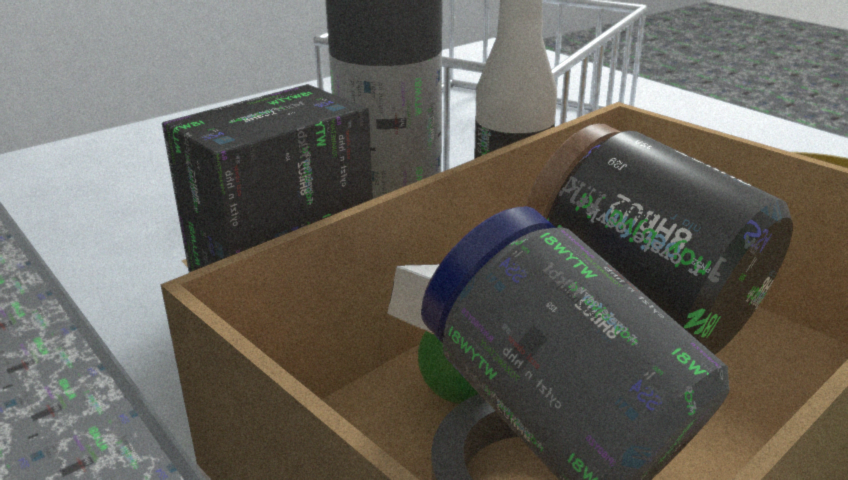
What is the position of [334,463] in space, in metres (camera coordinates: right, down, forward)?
(-0.035, 0.086, 0.303)

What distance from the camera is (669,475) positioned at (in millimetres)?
428

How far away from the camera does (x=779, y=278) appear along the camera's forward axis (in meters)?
0.549

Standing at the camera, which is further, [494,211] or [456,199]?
[494,211]

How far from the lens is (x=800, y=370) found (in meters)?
0.505

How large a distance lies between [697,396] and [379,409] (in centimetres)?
24.6

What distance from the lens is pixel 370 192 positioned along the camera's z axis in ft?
1.571

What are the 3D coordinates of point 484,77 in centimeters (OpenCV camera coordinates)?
(4.4, -11.7, 56.6)

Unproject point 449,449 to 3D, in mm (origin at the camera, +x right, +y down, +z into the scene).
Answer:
(13, 110, 413)

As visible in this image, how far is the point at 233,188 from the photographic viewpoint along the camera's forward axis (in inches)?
16.18

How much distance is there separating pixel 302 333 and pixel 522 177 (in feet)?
0.633

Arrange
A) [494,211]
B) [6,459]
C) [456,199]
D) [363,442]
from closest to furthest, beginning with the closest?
[363,442], [456,199], [494,211], [6,459]

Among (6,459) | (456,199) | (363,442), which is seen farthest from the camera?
(6,459)

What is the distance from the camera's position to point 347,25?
1.855ft

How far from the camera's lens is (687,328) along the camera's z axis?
351 millimetres

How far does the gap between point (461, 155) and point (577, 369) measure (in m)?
0.561

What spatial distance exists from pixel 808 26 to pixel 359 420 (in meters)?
5.020

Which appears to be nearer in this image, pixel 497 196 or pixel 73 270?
pixel 497 196

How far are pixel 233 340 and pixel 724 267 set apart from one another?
0.216 metres

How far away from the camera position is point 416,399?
0.483 m

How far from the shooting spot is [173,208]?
2.353 feet

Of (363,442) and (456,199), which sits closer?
(363,442)
